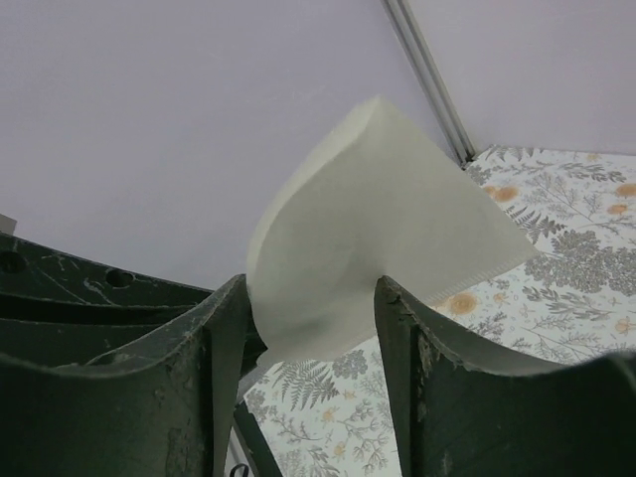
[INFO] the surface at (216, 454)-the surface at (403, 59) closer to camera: The surface at (216, 454)
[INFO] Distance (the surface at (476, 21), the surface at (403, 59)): 152 mm
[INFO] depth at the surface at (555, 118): 650 mm
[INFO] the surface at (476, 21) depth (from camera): 625 mm
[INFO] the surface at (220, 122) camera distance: 624 mm
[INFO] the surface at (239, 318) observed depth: 125 mm
